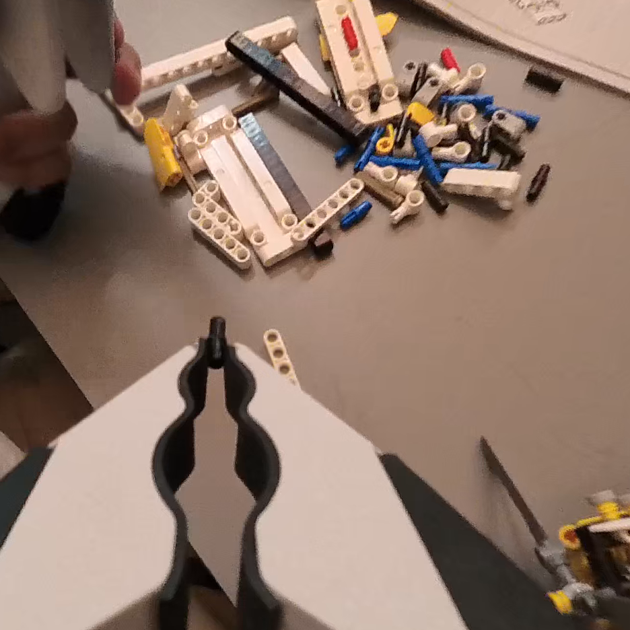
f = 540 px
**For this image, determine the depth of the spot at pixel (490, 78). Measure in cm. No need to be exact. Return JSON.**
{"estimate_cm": 30}

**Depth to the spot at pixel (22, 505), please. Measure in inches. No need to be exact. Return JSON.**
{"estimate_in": 3}

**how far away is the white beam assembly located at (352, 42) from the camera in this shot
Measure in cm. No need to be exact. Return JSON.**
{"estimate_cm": 29}

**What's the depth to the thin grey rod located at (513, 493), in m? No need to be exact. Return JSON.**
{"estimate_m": 0.21}

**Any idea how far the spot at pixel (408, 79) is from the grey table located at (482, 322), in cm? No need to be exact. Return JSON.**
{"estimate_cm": 12}

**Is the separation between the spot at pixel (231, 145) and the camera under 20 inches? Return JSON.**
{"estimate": true}

